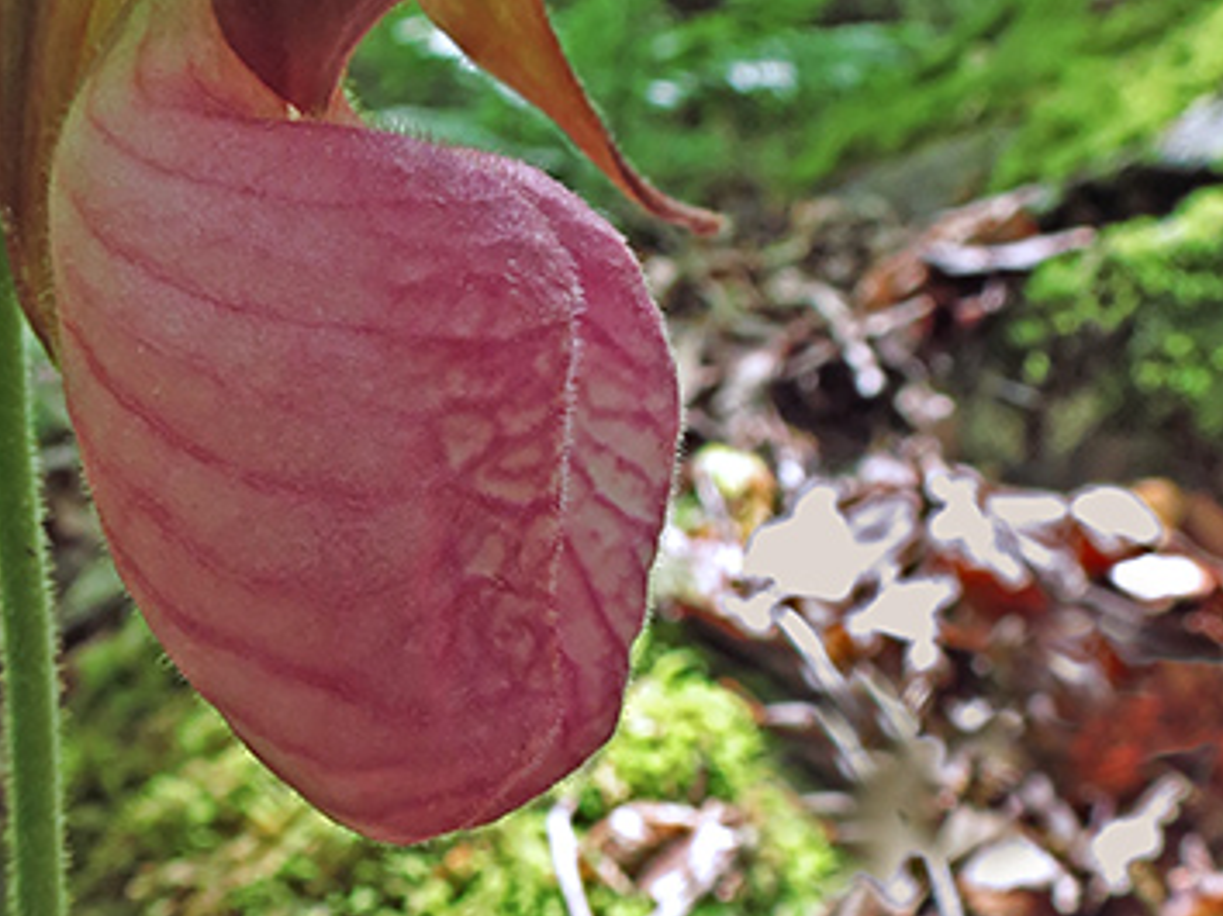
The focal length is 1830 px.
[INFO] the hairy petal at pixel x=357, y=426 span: 4.6 centimeters
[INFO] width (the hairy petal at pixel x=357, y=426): 3.1 centimeters
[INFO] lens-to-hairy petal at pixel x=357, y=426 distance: 9.4 centimeters
